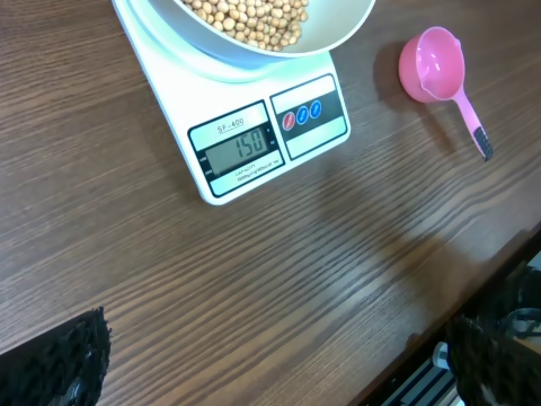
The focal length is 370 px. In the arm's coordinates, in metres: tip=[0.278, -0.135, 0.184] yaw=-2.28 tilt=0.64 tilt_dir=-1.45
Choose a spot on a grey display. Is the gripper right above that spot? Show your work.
Grey display: pixel (245, 147)
Where the gripper would land: (165, 249)
Error right in the picture ≈ 0.055 m
Error up in the picture ≈ 0.077 m
Picture right, in the arm's axes = (cos(yaw), sin(yaw)) = (cos(-2.28), sin(-2.28)) = (-0.651, -0.759)
Picture up, in the arm's axes = (-sin(yaw), cos(yaw)) = (0.759, -0.651)
Move = error right × picture right + error up × picture up = 0.055 × (-0.651, -0.759) + 0.077 × (0.759, -0.651) = (0.023, -0.092) m
Target = tip + move = (0.278, -0.135) + (0.023, -0.092) = (0.301, -0.227) m
Length of the move = √(0.023² + (-0.092)²) = 0.095 m
Lined up (within 0.02 m)? 0.095 ≥ 0.02, so no
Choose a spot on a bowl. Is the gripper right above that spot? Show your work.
Bowl: pixel (337, 16)
Where the gripper would land: (165, 249)
Error right in the picture ≈ 0.097 m
Error up in the picture ≈ 0.161 m
Picture right, in the arm's axes = (cos(yaw), sin(yaw)) = (cos(-2.28), sin(-2.28)) = (-0.651, -0.759)
Picture up, in the arm's axes = (-sin(yaw), cos(yaw)) = (0.759, -0.651)
Move = error right × picture right + error up × picture up = 0.097 × (-0.651, -0.759) + 0.161 × (0.759, -0.651) = (0.059, -0.178) m
Target = tip + move = (0.278, -0.135) + (0.059, -0.178) = (0.337, -0.313) m
Length of the move = √(0.059² + (-0.178)²) = 0.188 m
Lined up (within 0.02 m)? 0.188 ≥ 0.02, so no
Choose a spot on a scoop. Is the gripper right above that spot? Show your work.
Scoop: pixel (433, 56)
Where the gripper would land: (165, 249)
Error right in the picture ≈ 0.269 m
Error up in the picture ≈ 0.194 m
Picture right, in the arm's axes = (cos(yaw), sin(yaw)) = (cos(-2.28), sin(-2.28)) = (-0.651, -0.759)
Picture up, in the arm's axes = (-sin(yaw), cos(yaw)) = (0.759, -0.651)
Move = error right × picture right + error up × picture up = 0.269 × (-0.651, -0.759) + 0.194 × (0.759, -0.651) = (-0.028, -0.330) m
Target = tip + move = (0.278, -0.135) + (-0.028, -0.330) = (0.250, -0.465) m
Length of the move = √((-0.028)² + (-0.330)²) = 0.331 m
Lined up (within 0.02 m)? 0.331 ≥ 0.02, so no
